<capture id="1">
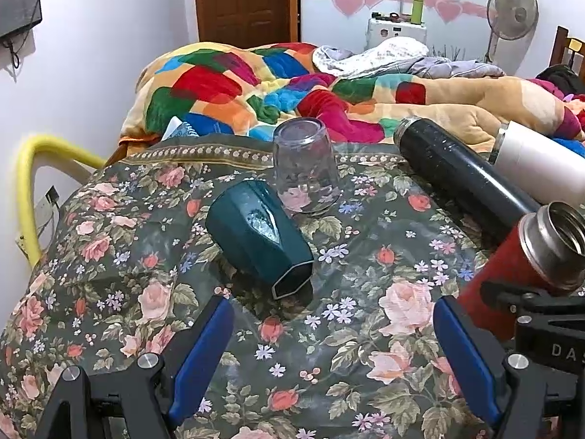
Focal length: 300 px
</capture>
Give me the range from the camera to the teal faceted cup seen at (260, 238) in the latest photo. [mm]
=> 217
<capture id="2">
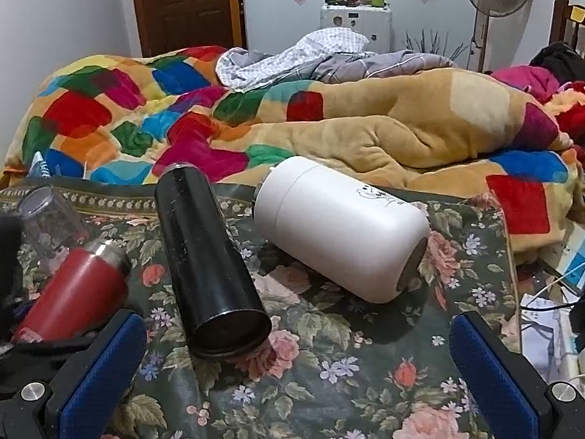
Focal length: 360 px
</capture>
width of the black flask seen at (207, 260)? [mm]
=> 57
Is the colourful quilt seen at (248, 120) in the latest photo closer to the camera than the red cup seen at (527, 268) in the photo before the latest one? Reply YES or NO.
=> NO
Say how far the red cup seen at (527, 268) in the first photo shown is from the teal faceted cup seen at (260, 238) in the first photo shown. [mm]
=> 179
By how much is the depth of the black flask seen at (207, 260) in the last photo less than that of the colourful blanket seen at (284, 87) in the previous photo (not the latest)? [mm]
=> 545
